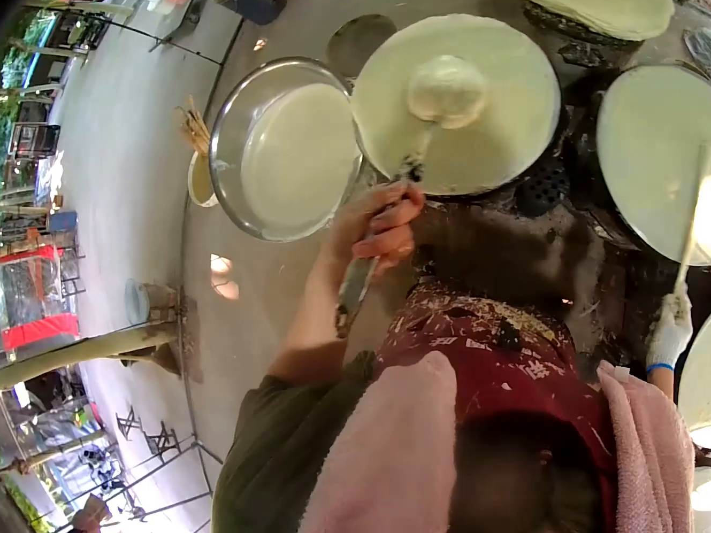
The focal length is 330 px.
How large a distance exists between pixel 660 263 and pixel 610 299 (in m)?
0.575

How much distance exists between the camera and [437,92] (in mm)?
336

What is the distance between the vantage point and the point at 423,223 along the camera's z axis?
1322 millimetres

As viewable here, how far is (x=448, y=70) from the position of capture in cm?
32.5

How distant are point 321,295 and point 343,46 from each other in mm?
1089

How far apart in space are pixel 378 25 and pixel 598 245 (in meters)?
1.185

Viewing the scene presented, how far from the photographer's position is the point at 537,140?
0.463 m

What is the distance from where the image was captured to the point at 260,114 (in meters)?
0.965

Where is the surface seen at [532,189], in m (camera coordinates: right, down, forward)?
(0.361, -0.171, 0.608)

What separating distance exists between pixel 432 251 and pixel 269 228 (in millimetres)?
675

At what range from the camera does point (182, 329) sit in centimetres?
211.8

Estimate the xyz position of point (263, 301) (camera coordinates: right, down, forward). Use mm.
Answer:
(-520, 183, 1796)

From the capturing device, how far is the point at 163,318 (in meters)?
2.090

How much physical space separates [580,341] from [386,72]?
3.981 ft

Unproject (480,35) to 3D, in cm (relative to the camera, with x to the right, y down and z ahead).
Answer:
(20.0, -43.9, 47.2)

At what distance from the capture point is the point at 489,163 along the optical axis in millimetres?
506

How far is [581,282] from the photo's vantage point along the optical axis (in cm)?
106.5
